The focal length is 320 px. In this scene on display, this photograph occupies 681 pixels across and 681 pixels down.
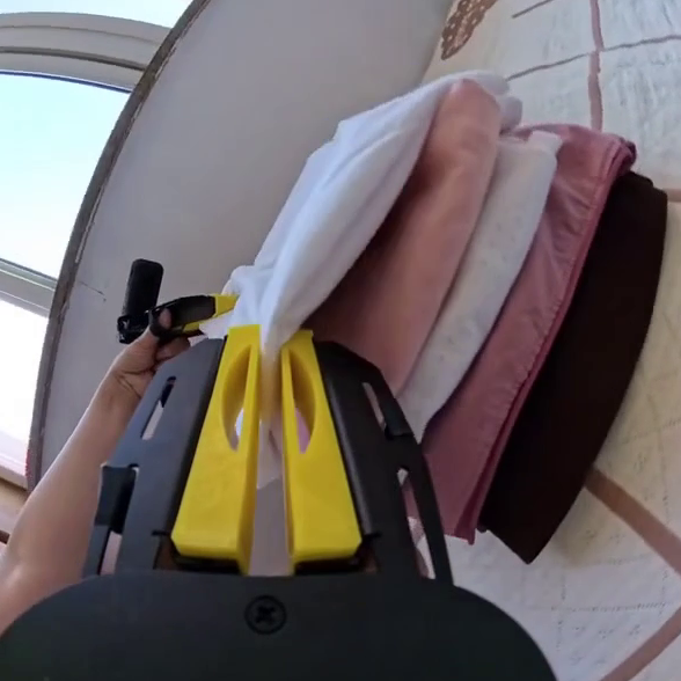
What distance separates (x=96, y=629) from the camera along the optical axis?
29 millimetres

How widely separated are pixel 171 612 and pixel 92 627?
1.5 cm

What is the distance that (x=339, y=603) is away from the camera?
4.3cm

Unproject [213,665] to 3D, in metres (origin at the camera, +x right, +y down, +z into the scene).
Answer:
(-0.016, 0.049, 0.030)

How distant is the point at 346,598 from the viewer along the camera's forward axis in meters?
0.044

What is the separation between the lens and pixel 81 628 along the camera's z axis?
0.090ft

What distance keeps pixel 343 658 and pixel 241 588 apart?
0.067ft

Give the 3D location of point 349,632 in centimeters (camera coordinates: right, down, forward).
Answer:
(0.4, 4.6, 3.9)

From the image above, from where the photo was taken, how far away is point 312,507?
63 millimetres

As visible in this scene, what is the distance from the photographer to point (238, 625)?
0.037 metres

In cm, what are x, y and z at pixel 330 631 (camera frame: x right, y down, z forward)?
(0.1, 4.6, 3.9)

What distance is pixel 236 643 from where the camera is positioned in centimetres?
3.4

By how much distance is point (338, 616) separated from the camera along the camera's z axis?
0.041 meters

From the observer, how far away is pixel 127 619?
3.2cm
